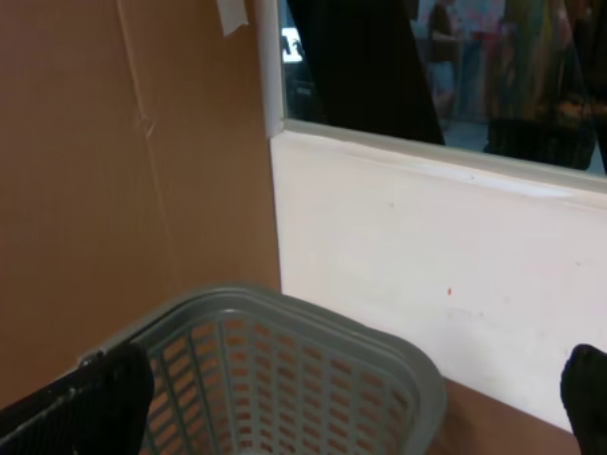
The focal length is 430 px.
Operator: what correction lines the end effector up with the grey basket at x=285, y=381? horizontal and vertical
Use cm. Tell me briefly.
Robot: You'd go 7.7 centimetres left and 30.7 centimetres down.
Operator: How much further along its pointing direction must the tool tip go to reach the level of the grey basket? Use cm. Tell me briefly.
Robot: Roughly 28.3 centimetres.
